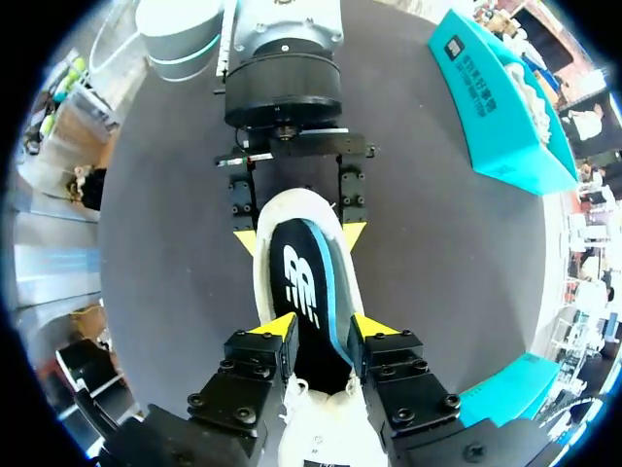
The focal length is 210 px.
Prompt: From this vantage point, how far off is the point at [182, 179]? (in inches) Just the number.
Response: 8.3

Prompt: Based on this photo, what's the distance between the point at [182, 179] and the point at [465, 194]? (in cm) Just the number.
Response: 40.2

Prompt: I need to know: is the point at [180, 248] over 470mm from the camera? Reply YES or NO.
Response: NO

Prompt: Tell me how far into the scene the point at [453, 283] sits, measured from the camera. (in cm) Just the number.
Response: 24.6

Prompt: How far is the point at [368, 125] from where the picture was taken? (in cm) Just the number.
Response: 24.0

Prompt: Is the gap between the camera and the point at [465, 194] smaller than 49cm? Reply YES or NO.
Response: YES

